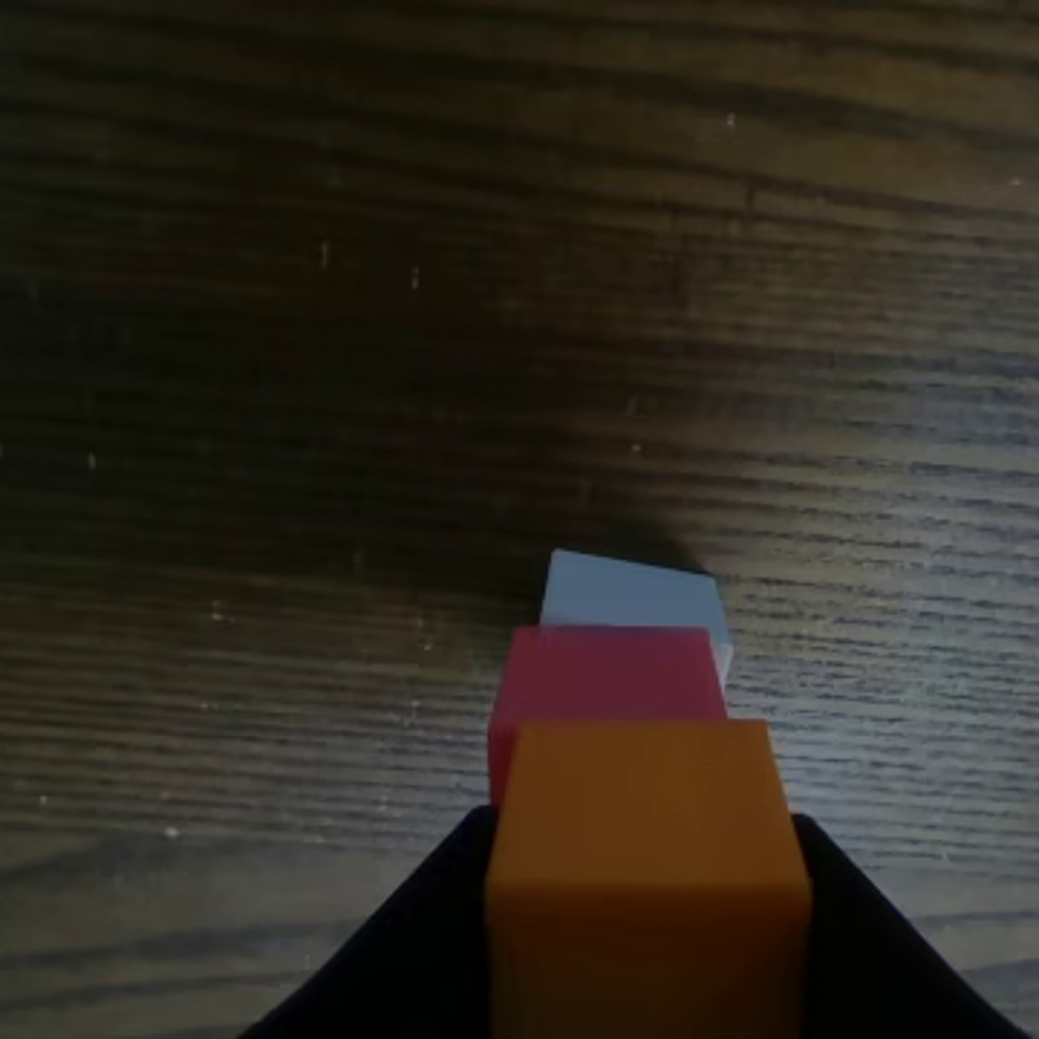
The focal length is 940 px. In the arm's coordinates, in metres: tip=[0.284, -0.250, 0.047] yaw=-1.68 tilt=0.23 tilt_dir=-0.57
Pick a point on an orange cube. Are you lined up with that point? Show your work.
Orange cube: pixel (647, 864)
Going straight down, the gripper lands at: (631, 868)
Gap right in the image ~ 0.001 m
Gap up in the image ~ 0.012 m
Image right, in the arm's axes = (cos(yaw), sin(yaw)) = (cos(-1.68), sin(-1.68)) = (-0.109, -0.994)
Image up, in the arm's axes = (-sin(yaw), cos(yaw)) = (0.994, -0.109)
Move = gap right * image right + gap up * image up = 0.001 * (-0.109, -0.994) + 0.012 * (0.994, -0.109) = (0.012, -0.002) m
Target = tip + move = (0.284, -0.250) + (0.012, -0.002) = (0.296, -0.252) m
Length of the move = sqrt(0.012**2 + (-0.002)**2) = 0.012 m
Lined up (within 0.02 m)? 0.012 < 0.02, so yes
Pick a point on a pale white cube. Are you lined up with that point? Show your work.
Pale white cube: pixel (636, 595)
Going straight down, the gripper lands at: (631, 868)
Gap right in the image ~ 0.003 m
Gap up in the image ~ 0.013 m
Image right, in the arm's axes = (cos(yaw), sin(yaw)) = (cos(-1.68), sin(-1.68)) = (-0.109, -0.994)
Image up, in the arm's axes = (-sin(yaw), cos(yaw)) = (0.994, -0.109)
Move = gap right * image right + gap up * image up = 0.003 * (-0.109, -0.994) + 0.013 * (0.994, -0.109) = (0.013, -0.004) m
Target = tip + move = (0.284, -0.250) + (0.013, -0.004) = (0.297, -0.254) m
Length of the move = sqrt(0.013**2 + (-0.004)**2) = 0.014 m
Lined up (within 0.02 m)? 0.014 < 0.02, so yes
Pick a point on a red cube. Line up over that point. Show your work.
Red cube: pixel (604, 688)
Going straight down, the gripper lands at: (631, 868)
Gap right in the image ~ -0.002 m
Gap up in the image ~ 0.012 m
Image right, in the arm's axes = (cos(yaw), sin(yaw)) = (cos(-1.68), sin(-1.68)) = (-0.109, -0.994)
Image up, in the arm's axes = (-sin(yaw), cos(yaw)) = (0.994, -0.109)
Move = gap right * image right + gap up * image up = -0.002 * (-0.109, -0.994) + 0.012 * (0.994, -0.109) = (0.012, 0.001) m
Target = tip + move = (0.284, -0.250) + (0.012, 0.001) = (0.296, -0.249) m
Length of the move = sqrt(0.012**2 + 0.001**2) = 0.012 m
Lined up to begin with (within 0.02 m)? 0.012 < 0.02, so yes
